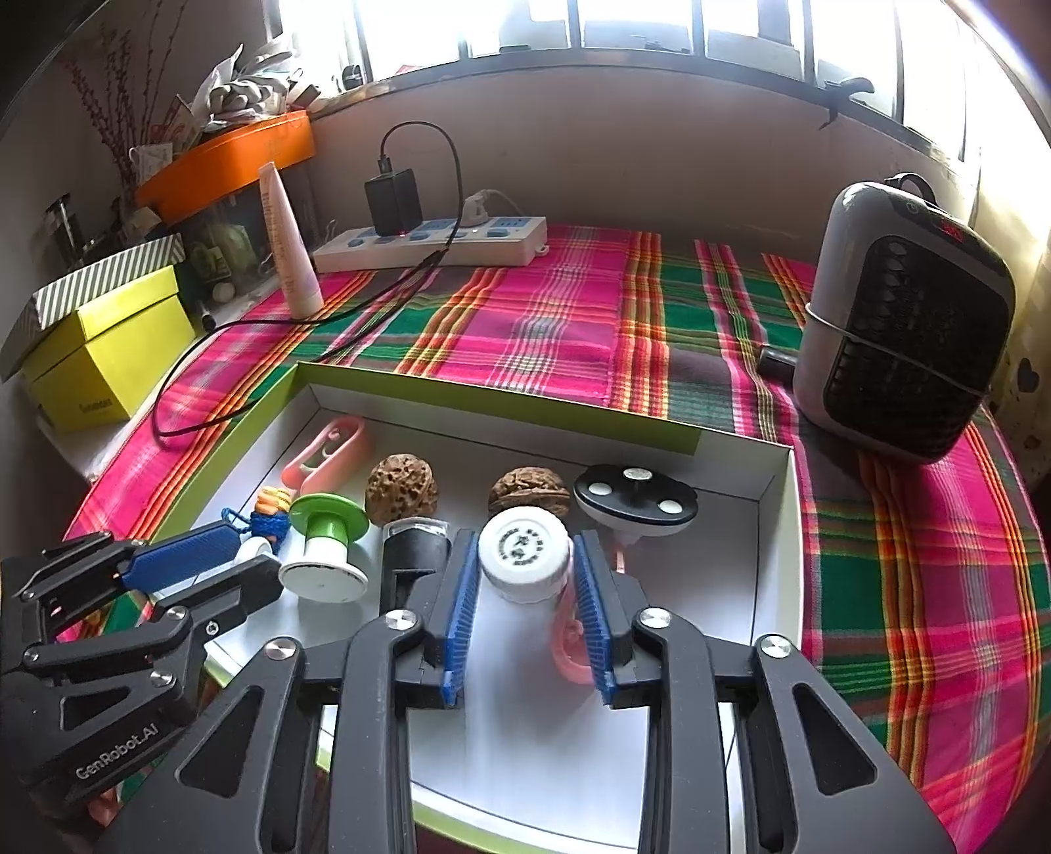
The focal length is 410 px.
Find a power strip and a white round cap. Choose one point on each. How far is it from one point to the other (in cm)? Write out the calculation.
Power strip: pixel (505, 241), depth ≈ 31.7 cm
White round cap: pixel (523, 546), depth ≈ 11.2 cm
Offset in the image plane ≈ 20.2 cm
Depth offset = 31.7 − 11.2 = 20.5 cm
Distance = √(offset in the image plane² + depth offset²) = √(20.2² + 20.5²) = 28.8 cm
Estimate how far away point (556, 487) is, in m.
0.142
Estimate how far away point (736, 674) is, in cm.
6.3
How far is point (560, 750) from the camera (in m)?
0.099
